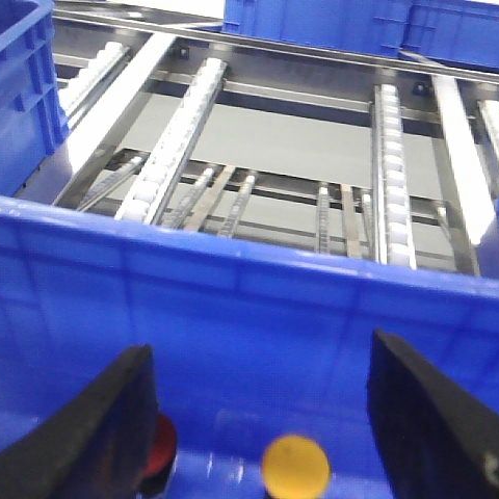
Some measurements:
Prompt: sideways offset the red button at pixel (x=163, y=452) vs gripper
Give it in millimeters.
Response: It's 52 mm to the left.

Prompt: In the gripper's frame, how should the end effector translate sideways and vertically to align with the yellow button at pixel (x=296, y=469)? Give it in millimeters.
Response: Shift 22 mm to the right and 148 mm down.

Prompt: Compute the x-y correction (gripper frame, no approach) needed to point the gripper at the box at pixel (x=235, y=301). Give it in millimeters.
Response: To center the box at pixel (x=235, y=301) on the tool axis, the gripper moves 12 mm to the left and 74 mm down.

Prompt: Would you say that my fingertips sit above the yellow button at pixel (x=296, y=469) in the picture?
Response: Yes.

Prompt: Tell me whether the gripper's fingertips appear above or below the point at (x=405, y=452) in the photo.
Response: The gripper's fingertips appear above the point at (x=405, y=452) in the photo.

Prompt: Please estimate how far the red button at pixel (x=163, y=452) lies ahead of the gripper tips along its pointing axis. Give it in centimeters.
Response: The red button at pixel (x=163, y=452): 12.8 cm.

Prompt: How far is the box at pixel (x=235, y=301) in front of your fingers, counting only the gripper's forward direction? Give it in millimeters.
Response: Close to 178 mm.

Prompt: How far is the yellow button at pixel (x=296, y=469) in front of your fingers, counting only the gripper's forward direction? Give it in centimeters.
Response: Looks like 12.2 cm.

